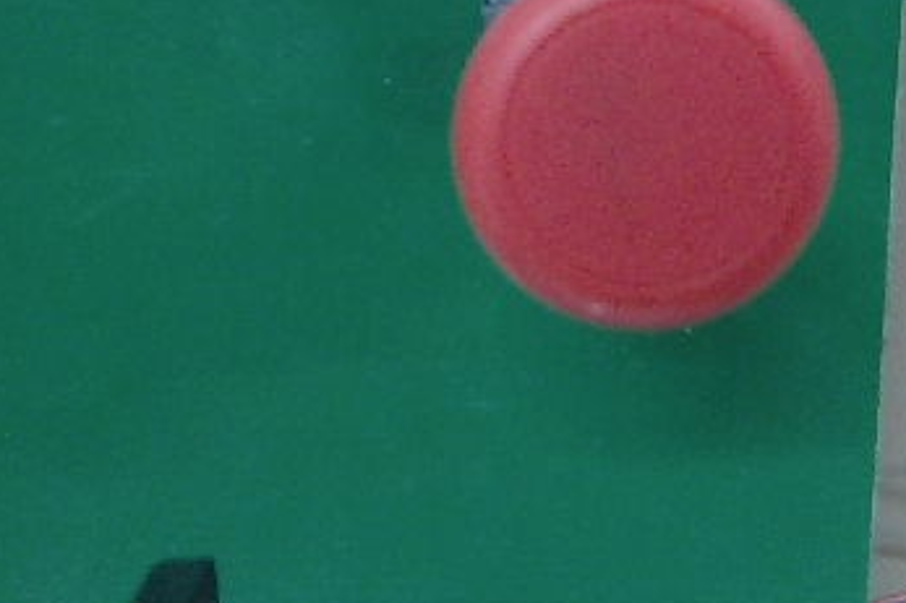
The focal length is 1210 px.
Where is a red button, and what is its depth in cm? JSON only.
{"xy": [643, 139], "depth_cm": 15.0}
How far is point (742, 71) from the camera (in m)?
0.150
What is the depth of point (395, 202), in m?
0.192
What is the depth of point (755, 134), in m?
0.151
